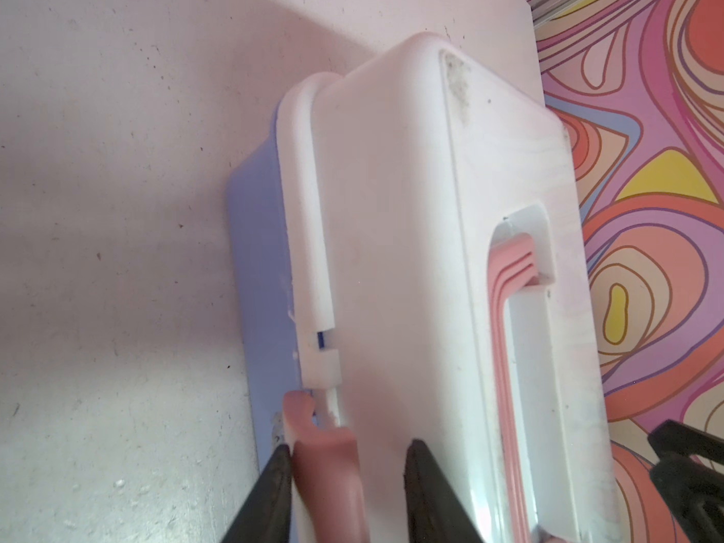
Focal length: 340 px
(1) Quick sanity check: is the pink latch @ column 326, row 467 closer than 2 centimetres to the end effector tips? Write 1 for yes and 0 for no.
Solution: 1
